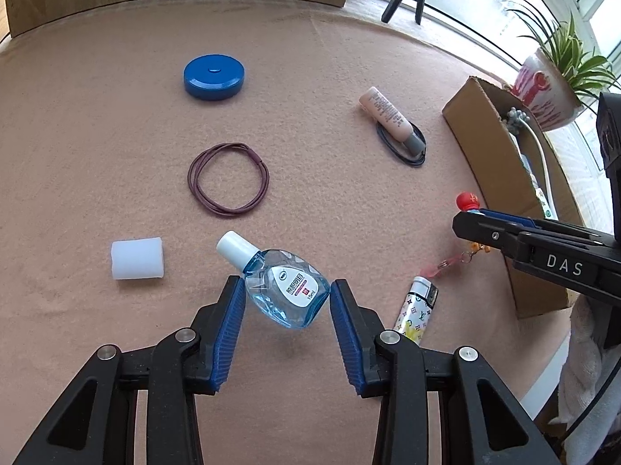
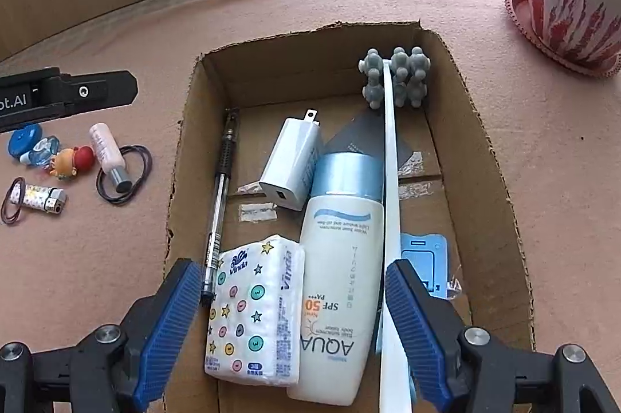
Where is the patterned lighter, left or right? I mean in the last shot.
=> left
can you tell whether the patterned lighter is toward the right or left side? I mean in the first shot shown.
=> right
